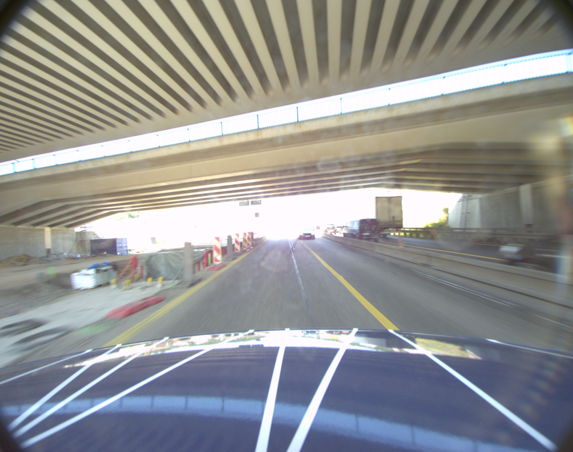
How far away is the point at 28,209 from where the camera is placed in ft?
67.8

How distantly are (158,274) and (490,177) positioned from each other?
22193 millimetres

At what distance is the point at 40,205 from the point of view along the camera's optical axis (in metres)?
20.3

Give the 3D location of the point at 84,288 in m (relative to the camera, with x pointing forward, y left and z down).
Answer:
(9.01, 9.09, 2.72)

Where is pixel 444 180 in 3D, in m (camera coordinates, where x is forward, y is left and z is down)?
(15.23, -11.88, -3.62)

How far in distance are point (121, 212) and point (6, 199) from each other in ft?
28.7

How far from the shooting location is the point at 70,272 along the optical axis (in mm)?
10671

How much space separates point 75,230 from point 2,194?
1171 cm

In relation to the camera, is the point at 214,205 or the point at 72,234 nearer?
the point at 214,205

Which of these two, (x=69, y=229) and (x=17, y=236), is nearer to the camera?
(x=17, y=236)

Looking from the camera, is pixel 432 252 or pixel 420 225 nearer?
pixel 432 252

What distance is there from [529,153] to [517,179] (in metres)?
3.75

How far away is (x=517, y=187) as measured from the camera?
1499 centimetres

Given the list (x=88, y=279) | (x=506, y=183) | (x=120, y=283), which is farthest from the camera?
(x=506, y=183)

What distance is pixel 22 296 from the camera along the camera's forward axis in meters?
7.61

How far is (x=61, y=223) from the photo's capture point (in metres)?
26.4

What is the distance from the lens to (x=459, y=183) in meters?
16.2

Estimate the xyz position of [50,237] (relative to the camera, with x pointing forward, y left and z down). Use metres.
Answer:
(25.87, 30.53, 1.23)

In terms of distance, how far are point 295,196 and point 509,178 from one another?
16.4m

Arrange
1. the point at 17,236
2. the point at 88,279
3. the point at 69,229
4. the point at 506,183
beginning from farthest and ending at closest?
the point at 69,229 → the point at 17,236 → the point at 506,183 → the point at 88,279

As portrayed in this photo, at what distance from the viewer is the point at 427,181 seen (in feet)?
54.9

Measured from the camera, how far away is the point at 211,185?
15.5 metres

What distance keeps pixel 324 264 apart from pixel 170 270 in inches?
301
